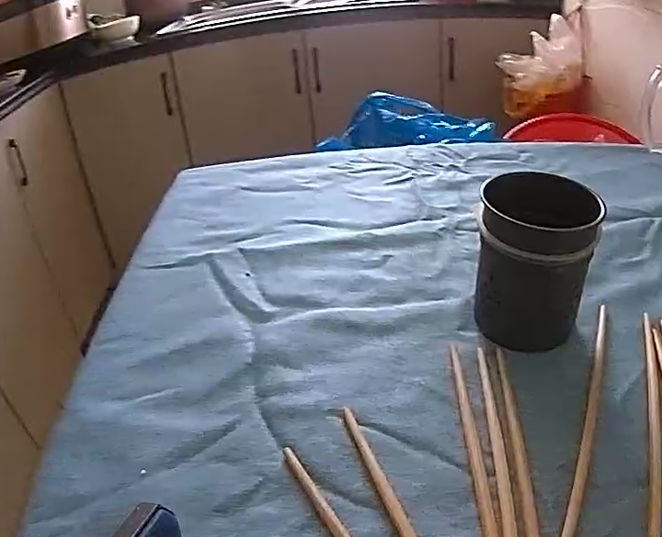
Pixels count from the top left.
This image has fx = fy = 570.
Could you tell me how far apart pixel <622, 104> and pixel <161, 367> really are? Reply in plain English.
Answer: The distance is about 114.0 cm.
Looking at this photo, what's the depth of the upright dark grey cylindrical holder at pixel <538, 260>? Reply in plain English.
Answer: 31.8 cm, roughly.
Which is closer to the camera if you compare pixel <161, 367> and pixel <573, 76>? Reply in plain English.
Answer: Pixel <161, 367>, by the look of it.
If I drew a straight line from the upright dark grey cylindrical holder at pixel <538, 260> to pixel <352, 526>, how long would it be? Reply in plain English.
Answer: I get 18.5 cm.
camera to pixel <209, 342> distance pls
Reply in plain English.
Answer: Pixel <209, 342> sits about 40.6 cm away.
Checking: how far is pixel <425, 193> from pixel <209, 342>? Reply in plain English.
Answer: My estimate is 28.2 cm.
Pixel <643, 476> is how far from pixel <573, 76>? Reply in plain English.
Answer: Estimated: 121.0 cm.
